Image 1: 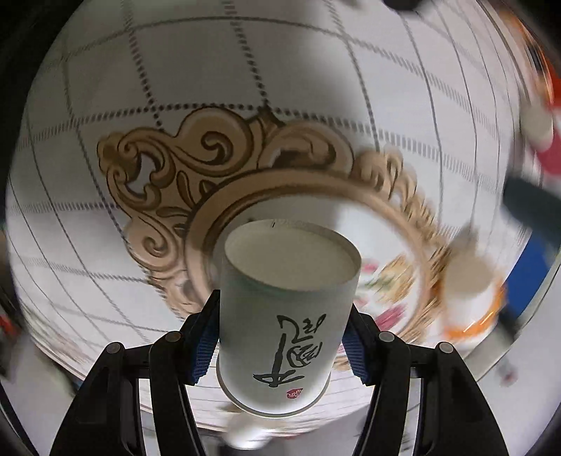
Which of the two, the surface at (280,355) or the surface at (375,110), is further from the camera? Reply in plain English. Comparing the surface at (375,110) and the surface at (280,355), the more distant object is the surface at (375,110).
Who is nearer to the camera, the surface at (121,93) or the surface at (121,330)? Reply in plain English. Between the surface at (121,330) and the surface at (121,93), the nearer to the camera turns out to be the surface at (121,93).
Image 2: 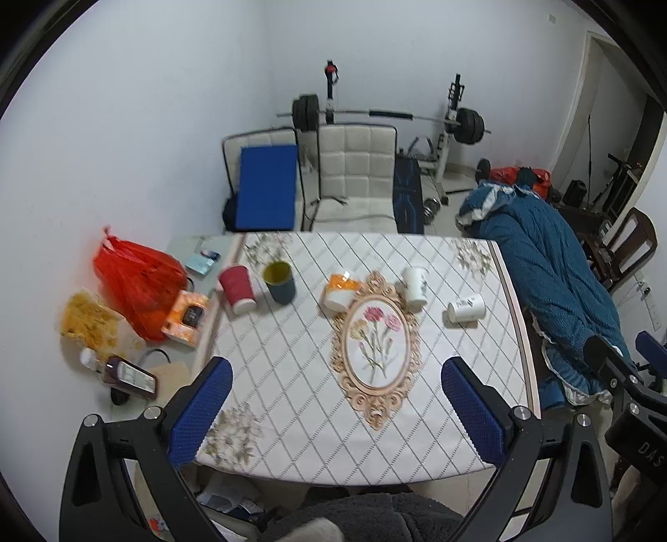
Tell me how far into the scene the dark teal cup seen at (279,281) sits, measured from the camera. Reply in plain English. The dark teal cup seen at (279,281) sits 0.630 m from the camera.
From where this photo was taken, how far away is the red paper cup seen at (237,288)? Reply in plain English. From where the picture was taken, the red paper cup seen at (237,288) is about 0.619 m away.
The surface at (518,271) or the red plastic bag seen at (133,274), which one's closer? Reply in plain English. Of the two, the red plastic bag seen at (133,274) and the surface at (518,271), the one nearest the camera is the red plastic bag seen at (133,274).
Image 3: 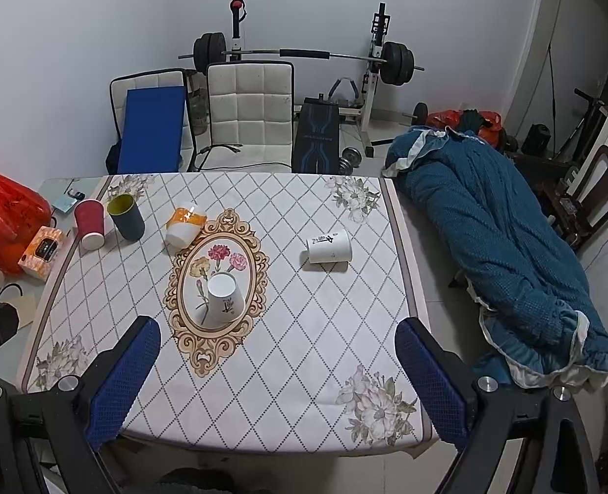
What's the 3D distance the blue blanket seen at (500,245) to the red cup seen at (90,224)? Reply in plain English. The distance separating the blue blanket seen at (500,245) and the red cup seen at (90,224) is roughly 1.604 m.
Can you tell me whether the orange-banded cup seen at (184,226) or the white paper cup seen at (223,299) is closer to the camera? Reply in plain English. Of the orange-banded cup seen at (184,226) and the white paper cup seen at (223,299), the lower depth value goes to the white paper cup.
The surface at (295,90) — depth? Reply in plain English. The z-distance from the camera to the surface at (295,90) is 2.209 m.
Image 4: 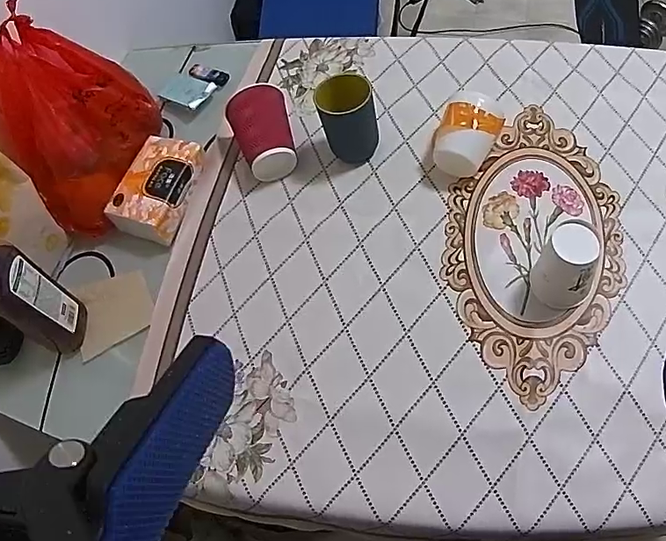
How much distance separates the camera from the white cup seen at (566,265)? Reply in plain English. The camera is separated from the white cup seen at (566,265) by 0.497 m.
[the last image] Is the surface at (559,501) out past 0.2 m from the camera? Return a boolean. true
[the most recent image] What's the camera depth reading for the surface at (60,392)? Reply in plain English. From where the picture was taken, the surface at (60,392) is about 0.633 m away.
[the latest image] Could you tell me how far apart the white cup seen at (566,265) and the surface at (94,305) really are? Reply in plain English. The distance of the white cup seen at (566,265) from the surface at (94,305) is about 0.590 m.
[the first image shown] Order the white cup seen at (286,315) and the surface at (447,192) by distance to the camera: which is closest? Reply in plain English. The nearer to the camera, of the white cup seen at (286,315) and the surface at (447,192), is the white cup seen at (286,315).
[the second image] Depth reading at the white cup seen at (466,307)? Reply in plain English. The white cup seen at (466,307) lies at roughly 0.582 m from the camera.
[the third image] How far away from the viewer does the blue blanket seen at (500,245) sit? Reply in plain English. The depth of the blue blanket seen at (500,245) is 1.208 m.
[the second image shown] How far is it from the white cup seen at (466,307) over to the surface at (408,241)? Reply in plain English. The distance separating the white cup seen at (466,307) and the surface at (408,241) is roughly 0.299 m.
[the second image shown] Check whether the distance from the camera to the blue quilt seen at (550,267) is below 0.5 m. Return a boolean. false
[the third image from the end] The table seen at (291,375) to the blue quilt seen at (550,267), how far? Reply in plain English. The distance separating the table seen at (291,375) and the blue quilt seen at (550,267) is roughly 1.543 m.
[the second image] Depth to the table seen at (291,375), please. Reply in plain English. The camera depth at the table seen at (291,375) is 0.557 m.
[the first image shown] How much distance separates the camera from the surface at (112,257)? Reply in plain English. Looking through the camera, the surface at (112,257) is about 0.138 m away.
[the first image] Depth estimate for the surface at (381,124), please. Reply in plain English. Along the camera's viewing axis, the surface at (381,124) is 0.119 m out.
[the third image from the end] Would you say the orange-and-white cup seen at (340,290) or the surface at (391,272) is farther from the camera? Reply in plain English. Between the surface at (391,272) and the orange-and-white cup seen at (340,290), the one that lies farther from the camera is the surface at (391,272).
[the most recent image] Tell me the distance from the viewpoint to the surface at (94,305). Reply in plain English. In camera coordinates, the surface at (94,305) has a depth of 0.683 m.
